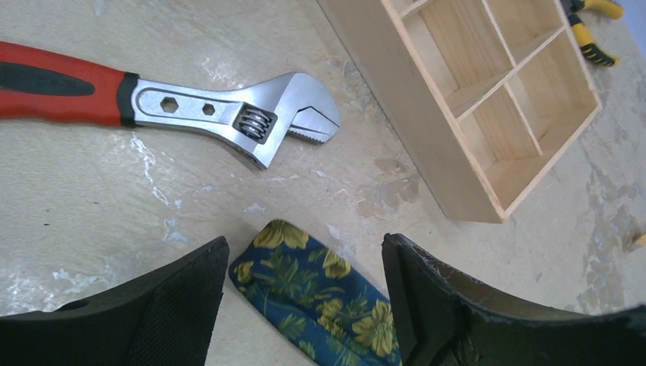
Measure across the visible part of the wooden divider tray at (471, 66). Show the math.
Real size ≈ 16.4 cm
Edges: (391, 122), (565, 18)
Size in pixels = √((565 − 391)² + (122 − 18)²) = 203 px
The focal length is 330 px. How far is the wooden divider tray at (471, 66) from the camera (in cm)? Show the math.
Depth = focal length × real size / size in pixels = 330 × 16.4 / 203 = 26.7 cm
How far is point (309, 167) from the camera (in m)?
0.23
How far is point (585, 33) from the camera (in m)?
0.34
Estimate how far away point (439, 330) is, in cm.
8.9
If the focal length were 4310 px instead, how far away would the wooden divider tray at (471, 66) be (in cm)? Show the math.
Depth = focal length × real size / size in pixels = 4310 × 16.4 / 203 = 348.2 cm
